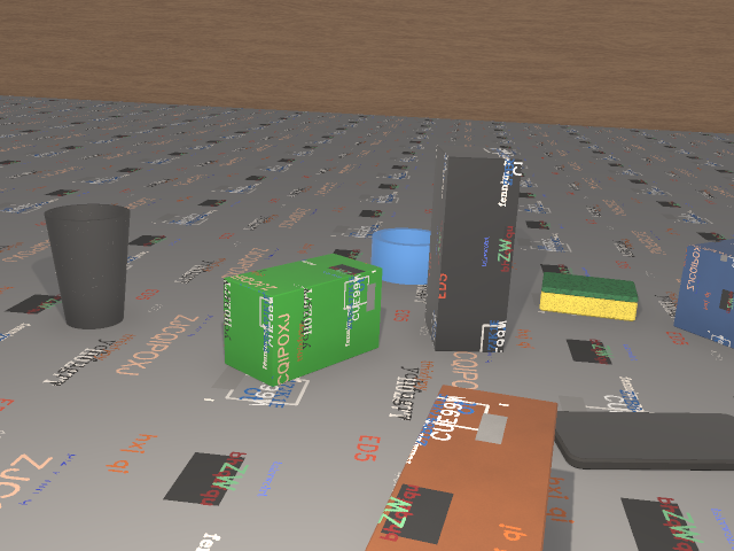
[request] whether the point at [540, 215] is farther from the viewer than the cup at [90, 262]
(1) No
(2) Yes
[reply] (2) Yes
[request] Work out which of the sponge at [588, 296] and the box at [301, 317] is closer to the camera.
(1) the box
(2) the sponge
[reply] (1) the box
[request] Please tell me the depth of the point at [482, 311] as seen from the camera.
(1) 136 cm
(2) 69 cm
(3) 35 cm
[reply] (2) 69 cm
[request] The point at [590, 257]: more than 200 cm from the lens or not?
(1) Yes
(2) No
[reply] (2) No
